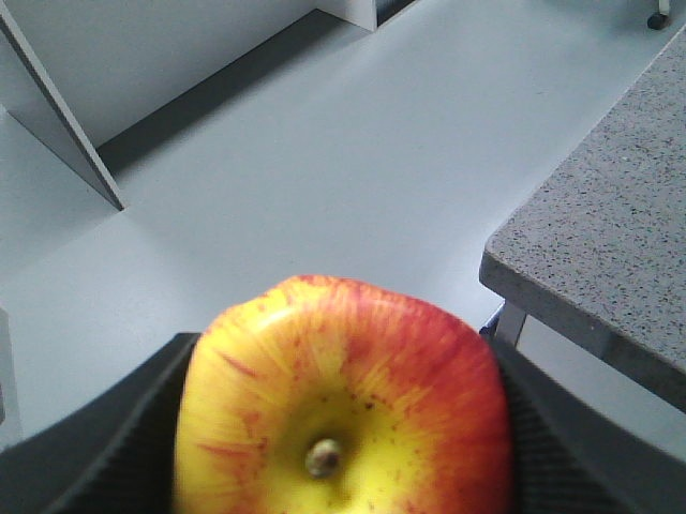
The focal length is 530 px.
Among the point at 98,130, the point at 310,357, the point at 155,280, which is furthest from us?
the point at 98,130

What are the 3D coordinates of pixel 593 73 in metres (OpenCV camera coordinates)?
(0.813, -0.535, 1.735)

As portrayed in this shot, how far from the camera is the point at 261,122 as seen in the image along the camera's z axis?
68.71 inches

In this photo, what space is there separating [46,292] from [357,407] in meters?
1.531

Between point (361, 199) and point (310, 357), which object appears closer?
point (310, 357)

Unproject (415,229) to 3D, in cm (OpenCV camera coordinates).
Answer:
(19.4, -2.2, 140.9)

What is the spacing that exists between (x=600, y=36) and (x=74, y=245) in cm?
183.0

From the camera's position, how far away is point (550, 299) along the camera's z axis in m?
0.348

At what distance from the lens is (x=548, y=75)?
1.751 meters

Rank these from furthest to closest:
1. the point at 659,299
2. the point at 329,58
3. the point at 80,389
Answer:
the point at 329,58
the point at 80,389
the point at 659,299

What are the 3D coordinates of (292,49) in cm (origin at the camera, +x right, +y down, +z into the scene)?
(-18.6, -70.2, 198.3)

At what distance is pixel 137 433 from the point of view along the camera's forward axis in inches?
3.07

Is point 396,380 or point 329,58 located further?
point 329,58

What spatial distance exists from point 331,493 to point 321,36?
209.5 centimetres

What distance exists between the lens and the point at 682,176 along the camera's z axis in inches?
15.55

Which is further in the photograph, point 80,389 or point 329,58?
point 329,58

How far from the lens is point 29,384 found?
1.251 meters

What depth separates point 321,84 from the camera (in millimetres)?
1837

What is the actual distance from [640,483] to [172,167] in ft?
5.593

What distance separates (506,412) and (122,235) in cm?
155.4

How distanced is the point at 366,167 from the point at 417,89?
1.284ft

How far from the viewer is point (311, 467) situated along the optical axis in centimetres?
9.0

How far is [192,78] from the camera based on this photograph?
1885mm
